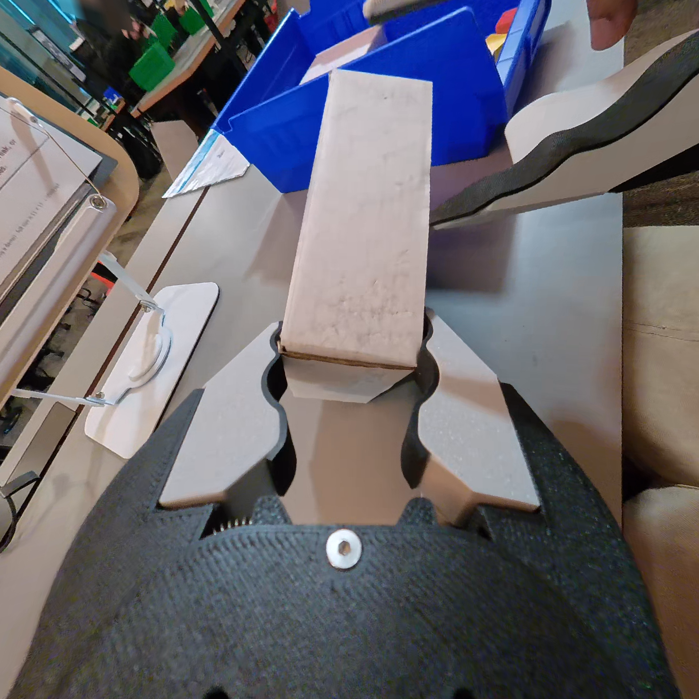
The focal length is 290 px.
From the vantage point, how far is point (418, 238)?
0.399 feet

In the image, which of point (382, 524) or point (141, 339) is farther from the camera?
point (141, 339)

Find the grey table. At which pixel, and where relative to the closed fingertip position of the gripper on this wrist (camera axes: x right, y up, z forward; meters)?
[529, 340], offset (0.108, -0.009, 0.023)

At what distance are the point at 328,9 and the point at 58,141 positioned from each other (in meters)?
0.341

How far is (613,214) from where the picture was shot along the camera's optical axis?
0.182m

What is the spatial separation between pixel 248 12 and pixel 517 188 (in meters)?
3.128

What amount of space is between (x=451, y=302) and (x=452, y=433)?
0.153m

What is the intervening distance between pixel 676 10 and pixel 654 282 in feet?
5.723

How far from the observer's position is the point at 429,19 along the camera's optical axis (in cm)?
32.5

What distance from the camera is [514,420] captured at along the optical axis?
0.080m

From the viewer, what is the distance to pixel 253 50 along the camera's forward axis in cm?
238.1

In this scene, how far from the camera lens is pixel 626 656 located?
4.2 centimetres

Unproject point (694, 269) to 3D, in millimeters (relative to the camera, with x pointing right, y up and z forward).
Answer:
(255, 59, 217)

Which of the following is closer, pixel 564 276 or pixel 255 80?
pixel 564 276

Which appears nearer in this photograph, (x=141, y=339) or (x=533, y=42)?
(x=533, y=42)

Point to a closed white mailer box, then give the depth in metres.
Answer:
(363,226), 0.121 metres

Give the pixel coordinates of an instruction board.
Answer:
(38, 189)

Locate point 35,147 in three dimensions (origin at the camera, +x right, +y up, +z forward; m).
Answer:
(-0.258, 0.166, 0.241)

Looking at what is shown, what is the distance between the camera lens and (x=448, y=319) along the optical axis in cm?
20.8

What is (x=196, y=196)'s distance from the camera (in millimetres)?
565
